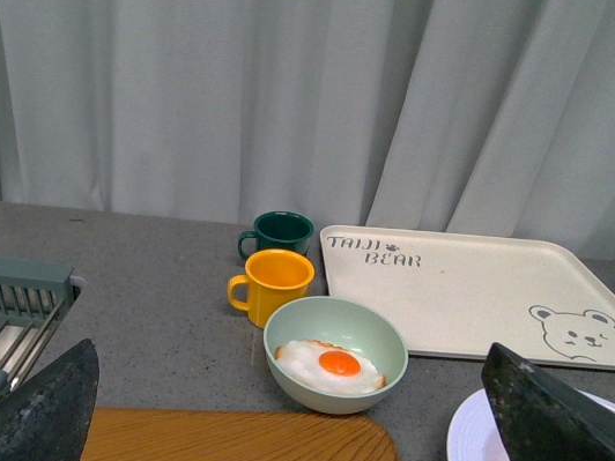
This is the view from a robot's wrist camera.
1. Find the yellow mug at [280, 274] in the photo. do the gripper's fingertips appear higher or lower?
lower
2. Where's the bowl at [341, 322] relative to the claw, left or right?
right
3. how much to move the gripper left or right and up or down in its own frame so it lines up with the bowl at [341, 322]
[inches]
3.6 in right, then 8.6 in down
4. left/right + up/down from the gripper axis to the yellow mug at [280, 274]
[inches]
1.2 in right, then 7.9 in down
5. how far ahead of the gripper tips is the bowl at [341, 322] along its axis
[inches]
12.2 in
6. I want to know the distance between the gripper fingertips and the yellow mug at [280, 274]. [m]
0.431 m
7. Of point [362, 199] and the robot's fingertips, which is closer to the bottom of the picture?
the robot's fingertips
